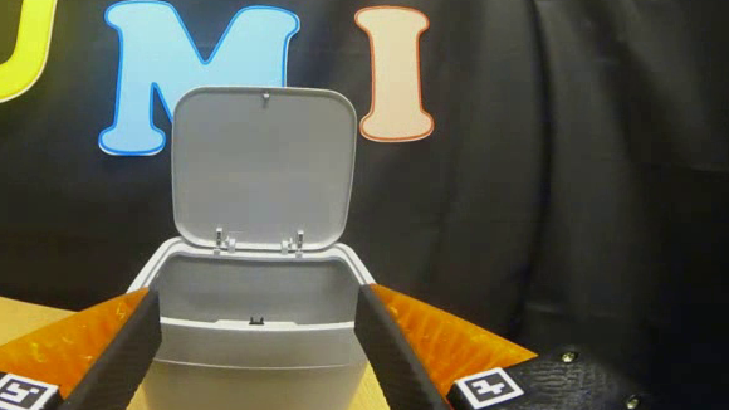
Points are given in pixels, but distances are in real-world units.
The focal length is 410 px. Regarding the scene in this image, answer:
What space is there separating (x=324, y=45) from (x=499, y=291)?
2.395ft

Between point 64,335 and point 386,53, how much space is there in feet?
2.44

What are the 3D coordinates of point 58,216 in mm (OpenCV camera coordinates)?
(-517, 52, 545)

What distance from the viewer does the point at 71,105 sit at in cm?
51.2

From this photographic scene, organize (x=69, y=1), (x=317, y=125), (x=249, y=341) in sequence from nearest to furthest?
(x=249, y=341), (x=317, y=125), (x=69, y=1)

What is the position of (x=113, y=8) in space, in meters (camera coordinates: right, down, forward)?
(-0.421, -0.375, 0.502)

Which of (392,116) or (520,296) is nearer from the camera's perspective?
(392,116)

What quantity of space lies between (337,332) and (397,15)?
2.259 ft

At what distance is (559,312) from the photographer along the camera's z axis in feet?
2.79

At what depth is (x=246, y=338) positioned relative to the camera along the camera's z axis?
0.26 meters

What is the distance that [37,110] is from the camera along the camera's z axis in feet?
1.59

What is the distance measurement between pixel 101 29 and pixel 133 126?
210 mm

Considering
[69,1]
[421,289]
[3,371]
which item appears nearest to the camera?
[3,371]

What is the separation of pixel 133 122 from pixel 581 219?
93.4 centimetres

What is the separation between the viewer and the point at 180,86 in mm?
581

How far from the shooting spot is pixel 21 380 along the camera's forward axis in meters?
0.06

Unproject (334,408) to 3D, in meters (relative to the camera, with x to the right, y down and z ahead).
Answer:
(-0.012, 0.209, 0.319)

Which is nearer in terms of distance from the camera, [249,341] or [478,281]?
[249,341]

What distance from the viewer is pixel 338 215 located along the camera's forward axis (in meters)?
0.46

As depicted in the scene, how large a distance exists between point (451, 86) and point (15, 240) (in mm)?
930

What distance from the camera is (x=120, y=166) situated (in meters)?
0.57

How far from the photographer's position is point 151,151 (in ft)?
1.92

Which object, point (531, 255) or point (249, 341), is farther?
point (531, 255)
